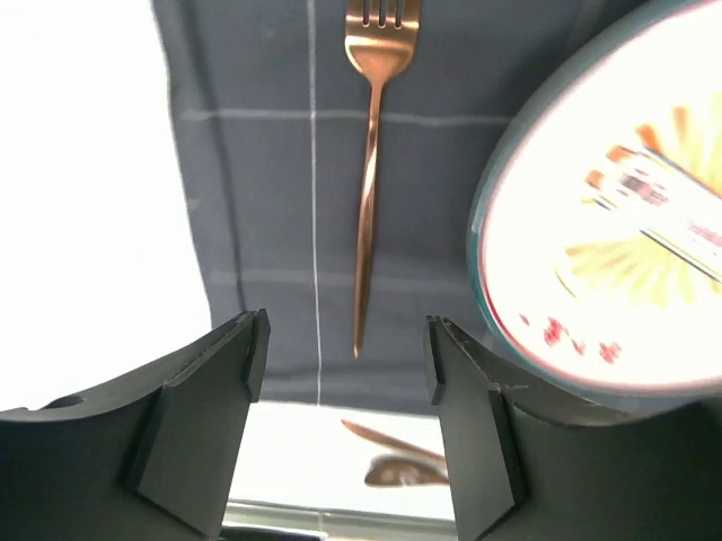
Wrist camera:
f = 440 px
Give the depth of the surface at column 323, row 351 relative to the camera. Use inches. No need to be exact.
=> 11
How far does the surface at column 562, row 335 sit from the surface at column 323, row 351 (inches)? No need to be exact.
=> 5
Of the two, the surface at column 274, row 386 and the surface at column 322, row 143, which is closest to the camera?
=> surface at column 322, row 143
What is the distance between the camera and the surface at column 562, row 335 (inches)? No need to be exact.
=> 9
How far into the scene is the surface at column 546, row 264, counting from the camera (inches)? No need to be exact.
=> 8
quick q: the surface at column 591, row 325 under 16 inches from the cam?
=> yep
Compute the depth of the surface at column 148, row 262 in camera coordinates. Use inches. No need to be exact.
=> 10
